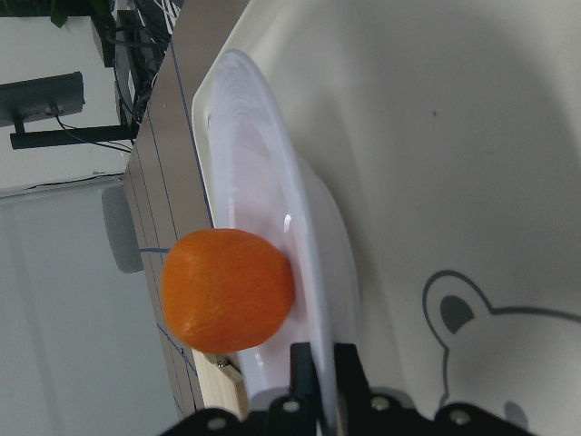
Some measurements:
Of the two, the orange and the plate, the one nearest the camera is the orange.
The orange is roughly 2.4 in across.
